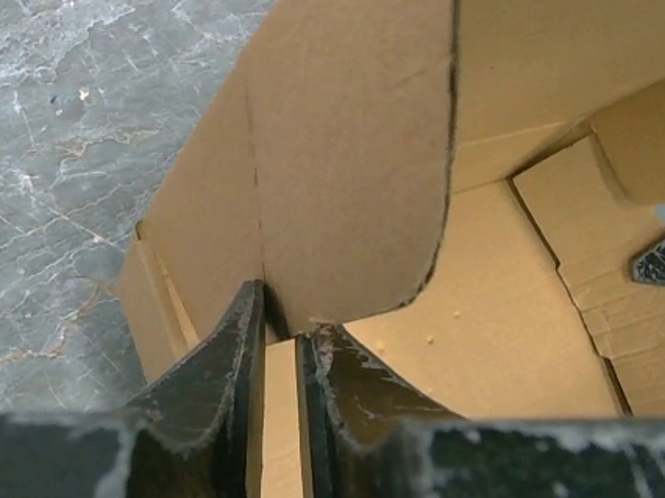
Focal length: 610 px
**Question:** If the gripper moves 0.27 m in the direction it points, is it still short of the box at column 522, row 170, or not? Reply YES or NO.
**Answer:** NO

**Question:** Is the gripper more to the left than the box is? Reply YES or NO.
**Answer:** YES

